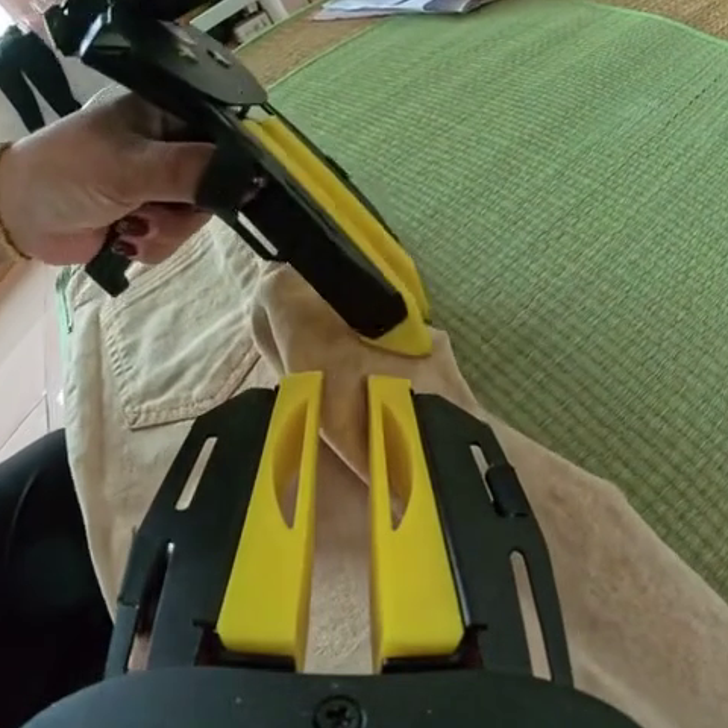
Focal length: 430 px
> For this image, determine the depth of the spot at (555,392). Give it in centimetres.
25.3
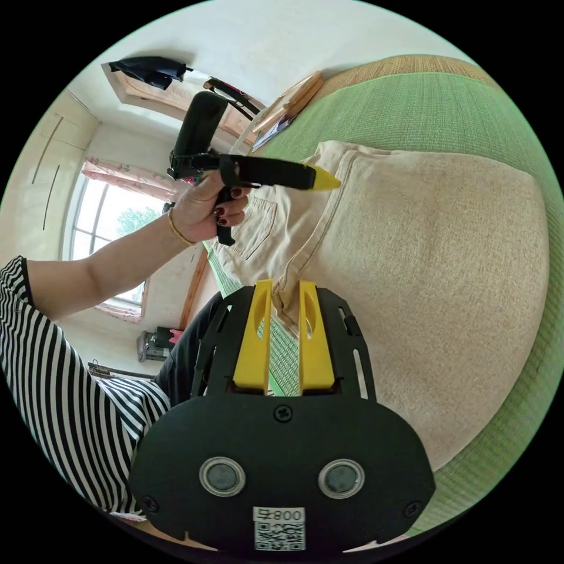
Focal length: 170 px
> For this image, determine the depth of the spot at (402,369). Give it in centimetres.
12.2
